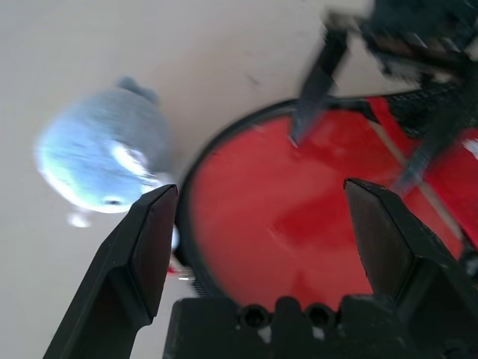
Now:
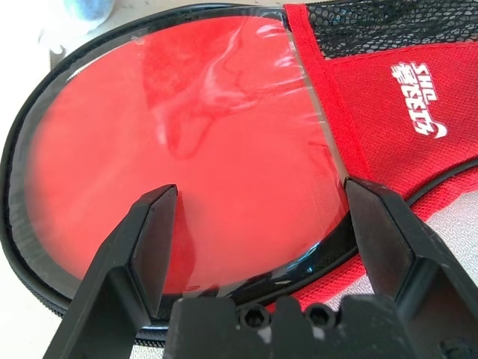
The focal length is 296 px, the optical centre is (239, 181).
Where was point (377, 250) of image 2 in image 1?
on the gripper
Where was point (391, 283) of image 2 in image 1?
on the gripper
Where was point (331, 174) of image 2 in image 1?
hidden
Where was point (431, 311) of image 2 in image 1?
on the gripper
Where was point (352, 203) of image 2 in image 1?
on the gripper
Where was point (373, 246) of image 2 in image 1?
on the gripper
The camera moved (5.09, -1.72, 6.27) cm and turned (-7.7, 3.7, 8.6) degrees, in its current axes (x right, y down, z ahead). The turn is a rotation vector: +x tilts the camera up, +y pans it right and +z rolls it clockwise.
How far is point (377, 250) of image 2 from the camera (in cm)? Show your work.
In image 1: it moves with the camera, so can't triangulate
Depth ~ 9.5 cm
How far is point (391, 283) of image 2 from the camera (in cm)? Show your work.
In image 1: it moves with the camera, so can't triangulate
Depth ~ 8.5 cm
